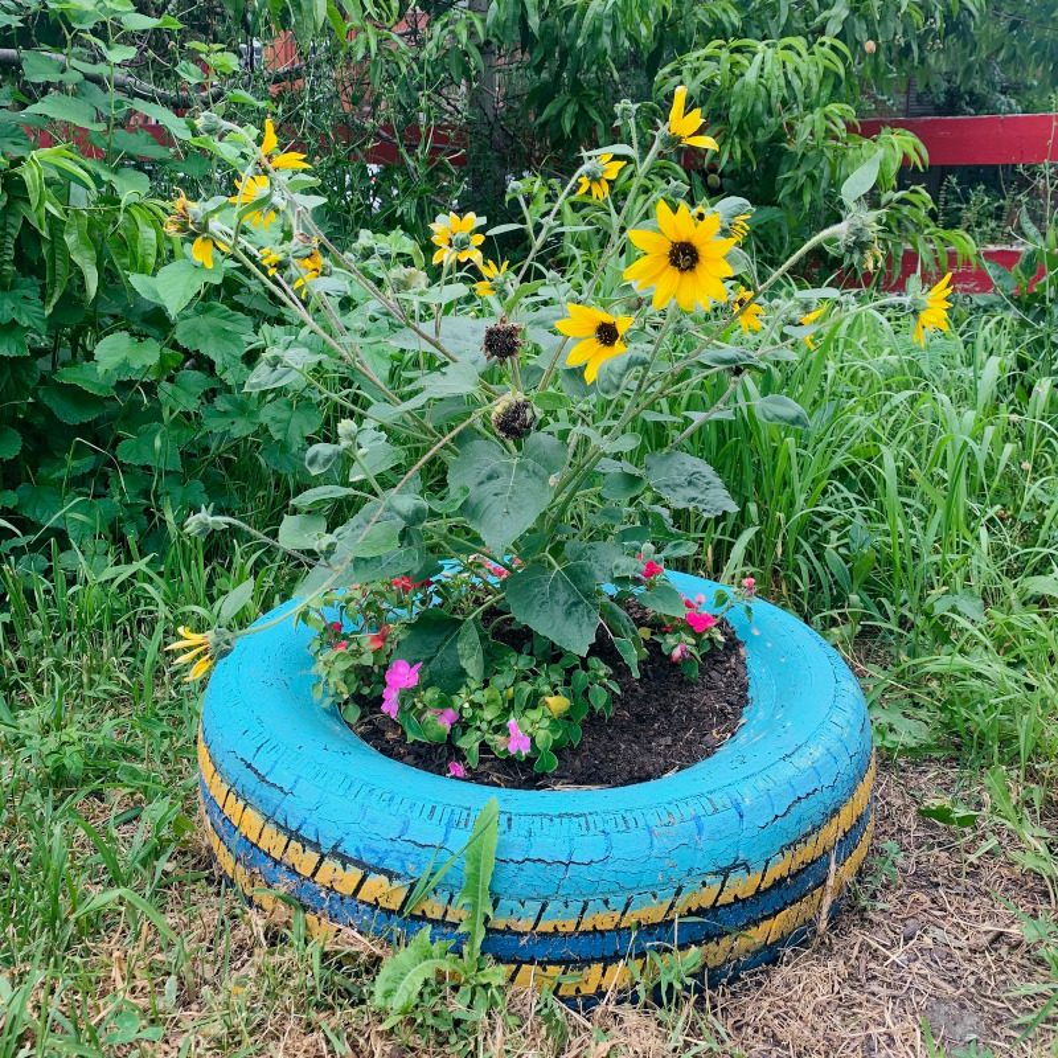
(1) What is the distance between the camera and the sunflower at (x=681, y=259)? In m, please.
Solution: roughly 1.251 meters
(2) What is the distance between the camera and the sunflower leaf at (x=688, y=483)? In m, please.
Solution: roughly 1.453 meters
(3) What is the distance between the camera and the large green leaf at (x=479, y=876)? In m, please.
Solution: roughly 1.295 meters
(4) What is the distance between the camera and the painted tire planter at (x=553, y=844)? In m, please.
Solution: roughly 1.308 meters
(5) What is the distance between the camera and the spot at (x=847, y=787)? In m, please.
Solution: roughly 1.444 meters
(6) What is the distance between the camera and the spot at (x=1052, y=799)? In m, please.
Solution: roughly 1.730 meters
